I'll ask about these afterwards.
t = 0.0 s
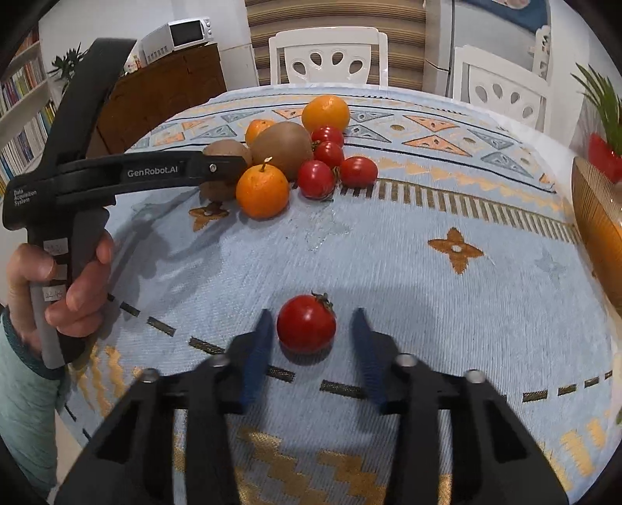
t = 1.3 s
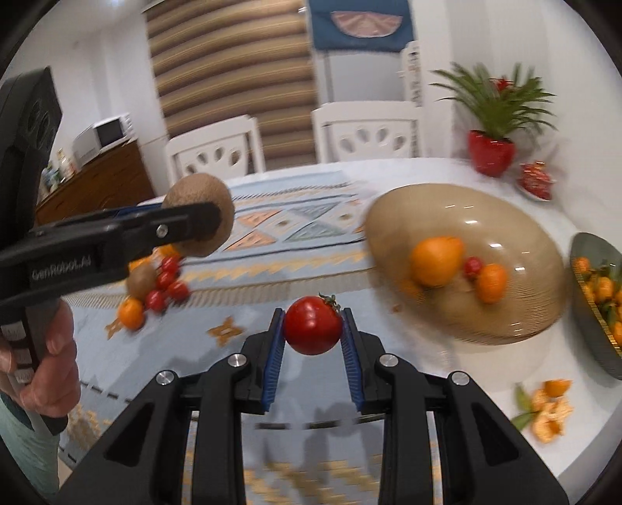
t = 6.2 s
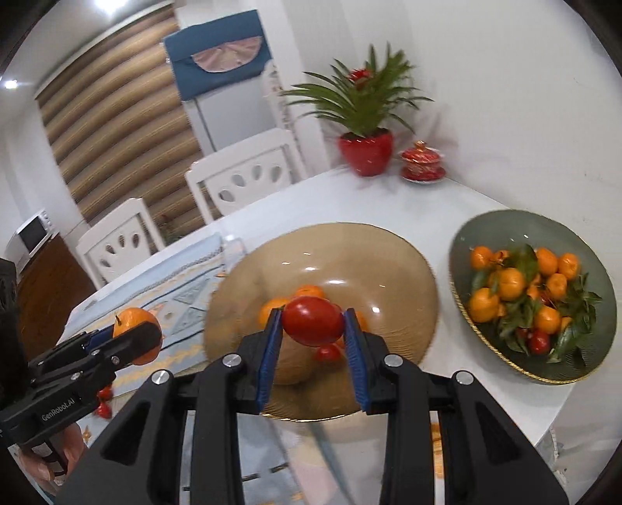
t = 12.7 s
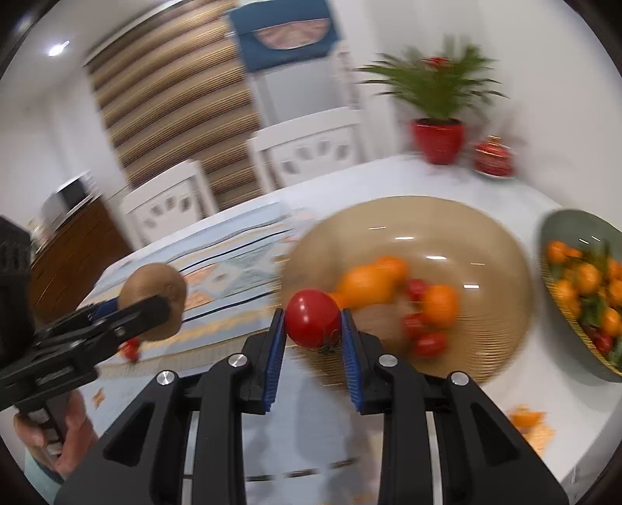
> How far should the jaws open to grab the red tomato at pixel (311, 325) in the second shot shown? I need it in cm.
Around 2.8 cm
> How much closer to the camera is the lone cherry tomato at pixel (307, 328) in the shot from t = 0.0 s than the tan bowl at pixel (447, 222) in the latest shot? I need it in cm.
17.6 cm
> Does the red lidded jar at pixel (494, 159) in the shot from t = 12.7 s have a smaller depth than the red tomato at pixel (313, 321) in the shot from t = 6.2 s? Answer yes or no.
No
